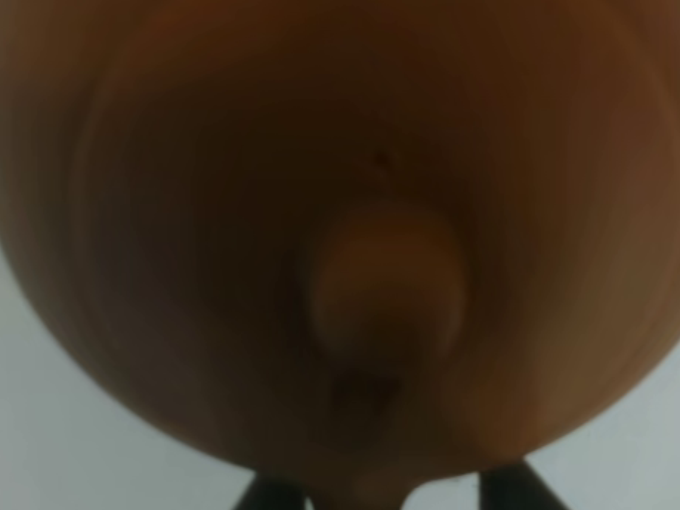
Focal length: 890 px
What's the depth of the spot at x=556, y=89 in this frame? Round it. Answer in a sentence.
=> Measured from the camera, the spot at x=556, y=89 is 9 centimetres away.
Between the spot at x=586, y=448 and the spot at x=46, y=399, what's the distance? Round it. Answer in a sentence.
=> The spot at x=46, y=399 lies at a distance from the spot at x=586, y=448 of about 11 centimetres.
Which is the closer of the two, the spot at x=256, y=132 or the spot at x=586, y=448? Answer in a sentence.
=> Of the spot at x=256, y=132 and the spot at x=586, y=448, the one in front from the camera's view is the spot at x=256, y=132.
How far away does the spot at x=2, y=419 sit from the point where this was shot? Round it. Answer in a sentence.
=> The distance between the lens and the spot at x=2, y=419 is 19 centimetres.
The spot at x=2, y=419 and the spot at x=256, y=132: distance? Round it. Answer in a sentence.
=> The straight-line distance between the spot at x=2, y=419 and the spot at x=256, y=132 is 13 centimetres.
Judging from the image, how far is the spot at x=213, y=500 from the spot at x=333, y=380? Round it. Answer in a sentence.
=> Going straight from the spot at x=213, y=500 to the spot at x=333, y=380 covers 11 centimetres.
